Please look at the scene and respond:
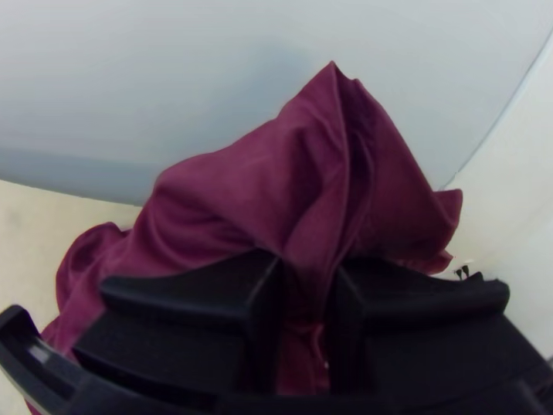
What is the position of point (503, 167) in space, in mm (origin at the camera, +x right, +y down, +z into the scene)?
(379, -56, 322)

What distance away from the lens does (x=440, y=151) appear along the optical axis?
1.146ft

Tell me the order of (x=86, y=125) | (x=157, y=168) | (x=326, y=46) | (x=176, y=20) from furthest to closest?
(x=157, y=168) > (x=86, y=125) > (x=326, y=46) > (x=176, y=20)

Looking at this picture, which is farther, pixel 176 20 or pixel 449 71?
pixel 449 71

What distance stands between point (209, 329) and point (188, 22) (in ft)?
0.844

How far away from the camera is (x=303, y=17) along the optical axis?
0.199 meters

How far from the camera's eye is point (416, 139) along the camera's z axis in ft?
1.083

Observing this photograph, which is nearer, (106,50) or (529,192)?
(106,50)

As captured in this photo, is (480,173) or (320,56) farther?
(480,173)

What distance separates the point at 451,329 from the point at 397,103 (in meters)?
0.306

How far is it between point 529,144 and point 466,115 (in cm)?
13.5

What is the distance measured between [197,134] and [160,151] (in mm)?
64

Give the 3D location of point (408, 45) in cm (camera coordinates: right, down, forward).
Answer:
(13.7, -16.9, 21.7)

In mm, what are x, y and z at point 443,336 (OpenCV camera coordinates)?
(30, 25, 38)

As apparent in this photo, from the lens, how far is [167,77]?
0.243 metres

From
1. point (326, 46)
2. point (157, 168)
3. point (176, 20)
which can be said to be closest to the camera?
point (176, 20)

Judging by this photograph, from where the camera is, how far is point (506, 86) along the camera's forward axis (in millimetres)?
242

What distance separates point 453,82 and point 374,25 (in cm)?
13.8

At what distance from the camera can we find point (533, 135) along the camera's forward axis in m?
0.256

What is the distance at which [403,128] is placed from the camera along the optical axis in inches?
12.36

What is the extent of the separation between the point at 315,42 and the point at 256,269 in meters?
0.236

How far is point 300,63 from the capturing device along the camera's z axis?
240 mm

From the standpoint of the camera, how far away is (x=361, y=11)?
0.191m
